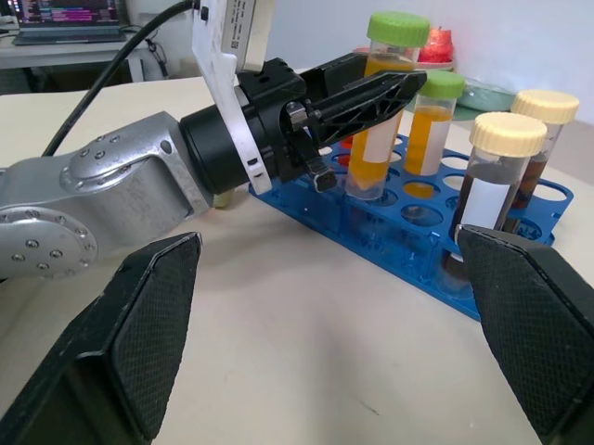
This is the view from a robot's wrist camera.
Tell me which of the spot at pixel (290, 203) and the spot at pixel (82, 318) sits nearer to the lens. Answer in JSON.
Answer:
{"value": "spot at pixel (82, 318)"}
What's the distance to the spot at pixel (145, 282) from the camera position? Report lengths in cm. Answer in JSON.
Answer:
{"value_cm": 6.9}
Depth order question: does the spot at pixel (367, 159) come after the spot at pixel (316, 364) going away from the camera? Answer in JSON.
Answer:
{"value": true}
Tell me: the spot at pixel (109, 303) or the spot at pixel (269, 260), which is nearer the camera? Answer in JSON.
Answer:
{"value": "spot at pixel (109, 303)"}
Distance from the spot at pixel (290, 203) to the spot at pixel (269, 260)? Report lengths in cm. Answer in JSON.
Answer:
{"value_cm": 6.8}
